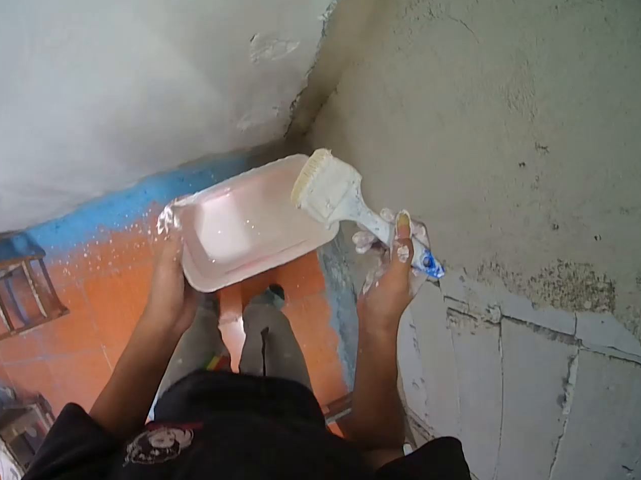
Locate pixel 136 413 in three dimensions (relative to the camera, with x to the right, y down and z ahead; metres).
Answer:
(-0.220, 0.225, 0.295)

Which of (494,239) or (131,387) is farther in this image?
(494,239)

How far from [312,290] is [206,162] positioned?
70.0 centimetres

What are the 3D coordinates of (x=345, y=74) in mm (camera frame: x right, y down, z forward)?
(80, -436, 740)

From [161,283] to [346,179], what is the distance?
0.217 metres

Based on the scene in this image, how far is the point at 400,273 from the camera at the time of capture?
290mm

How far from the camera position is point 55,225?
3.450ft

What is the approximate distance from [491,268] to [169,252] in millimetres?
525

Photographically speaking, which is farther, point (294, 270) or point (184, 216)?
point (294, 270)

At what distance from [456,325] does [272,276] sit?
0.825 metres

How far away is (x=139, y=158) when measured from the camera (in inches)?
33.49

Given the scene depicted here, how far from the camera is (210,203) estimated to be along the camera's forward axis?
0.386m

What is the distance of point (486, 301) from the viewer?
0.555m

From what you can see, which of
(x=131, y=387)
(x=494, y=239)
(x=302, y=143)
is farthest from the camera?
(x=302, y=143)

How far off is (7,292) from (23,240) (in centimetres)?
30.3

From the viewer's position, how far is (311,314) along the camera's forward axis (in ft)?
4.410

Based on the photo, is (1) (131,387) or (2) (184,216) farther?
(2) (184,216)

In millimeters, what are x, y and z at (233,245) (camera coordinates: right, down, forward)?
(-113, 8, 396)

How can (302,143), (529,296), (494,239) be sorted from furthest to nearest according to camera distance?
(302,143)
(494,239)
(529,296)

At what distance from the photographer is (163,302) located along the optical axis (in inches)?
11.44

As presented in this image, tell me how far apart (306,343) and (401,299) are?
1.128 m

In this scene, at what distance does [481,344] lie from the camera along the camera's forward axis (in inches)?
23.74

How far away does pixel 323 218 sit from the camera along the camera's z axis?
0.305m
